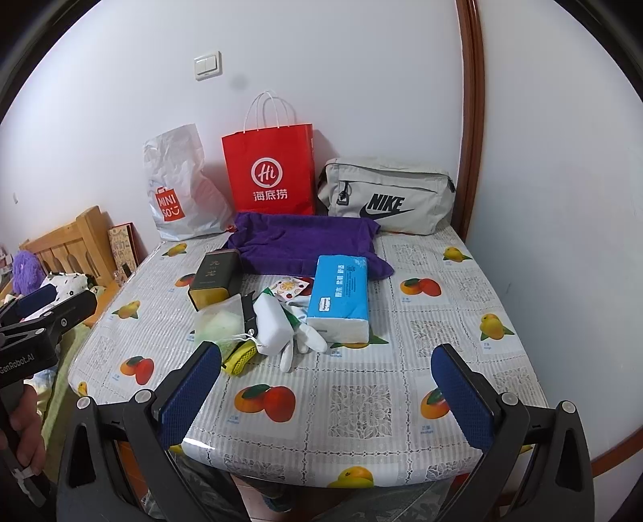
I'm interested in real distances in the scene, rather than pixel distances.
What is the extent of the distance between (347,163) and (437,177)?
0.244m

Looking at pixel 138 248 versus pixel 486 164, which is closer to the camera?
pixel 486 164

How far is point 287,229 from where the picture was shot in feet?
2.123

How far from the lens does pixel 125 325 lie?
38.3cm

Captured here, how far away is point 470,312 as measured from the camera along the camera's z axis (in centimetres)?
39.8

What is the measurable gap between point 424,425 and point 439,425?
1.9 cm

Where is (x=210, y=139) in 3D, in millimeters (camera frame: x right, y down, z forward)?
(-366, -421, 636)

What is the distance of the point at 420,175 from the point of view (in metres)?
0.580

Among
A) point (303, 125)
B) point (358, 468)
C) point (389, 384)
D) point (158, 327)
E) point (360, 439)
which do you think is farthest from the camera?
point (303, 125)

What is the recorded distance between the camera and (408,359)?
1.089 ft

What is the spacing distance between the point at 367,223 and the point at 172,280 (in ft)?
1.629

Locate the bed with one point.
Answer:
(60, 374)

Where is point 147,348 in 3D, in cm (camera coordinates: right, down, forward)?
(-32.2, 13.6, 34.6)

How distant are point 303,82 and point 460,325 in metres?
0.723

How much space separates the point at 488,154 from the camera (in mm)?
568

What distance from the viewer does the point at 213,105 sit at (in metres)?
0.571

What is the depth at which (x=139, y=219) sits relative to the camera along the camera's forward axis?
0.783m

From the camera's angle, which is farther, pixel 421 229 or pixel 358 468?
pixel 421 229
